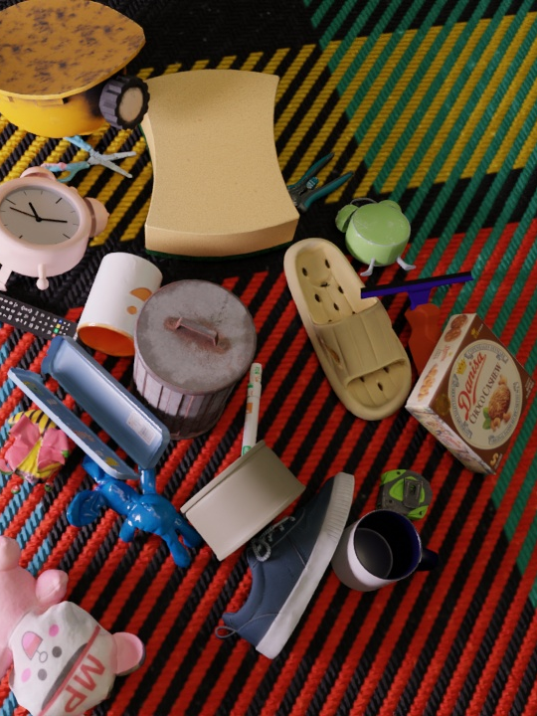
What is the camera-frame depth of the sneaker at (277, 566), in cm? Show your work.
Edge pixels: (342, 472), (262, 655)
True size across the view ≈ 22.9 cm
Size in the image = √((342 − 262)² + (655 − 472)²) = 200 px
Focal length ≈ 910 px
Depth = focal length × true size ÷ size in the image = 910 × 22.9 ÷ 200 = 104.2 cm
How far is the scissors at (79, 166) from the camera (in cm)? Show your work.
Edge pixels: (43, 163), (130, 157)
True size across the view ≈ 12.0 cm
Size in the image = √((130 − 43)² + (163 − 157)²) = 87 px
Depth = focal length × true size ÷ size in the image = 910 × 12.0 ÷ 87 = 125.5 cm
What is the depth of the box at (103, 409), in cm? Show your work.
Edge pixels: (42, 360), (154, 466)
True size across the view ≈ 17.8 cm
Size in the image = √((154 − 42)² + (466 − 360)²) = 154 px
Depth = focal length × true size ÷ size in the image = 910 × 17.8 ÷ 154 = 105.2 cm
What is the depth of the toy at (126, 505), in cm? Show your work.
Edge pixels: (78, 493), (202, 542)
True size across the view ≈ 15.4 cm
Size in the image = √((202 − 78)² + (542 − 493)²) = 133 px
Depth = focal length × true size ÷ size in the image = 910 × 15.4 ÷ 133 = 105.4 cm
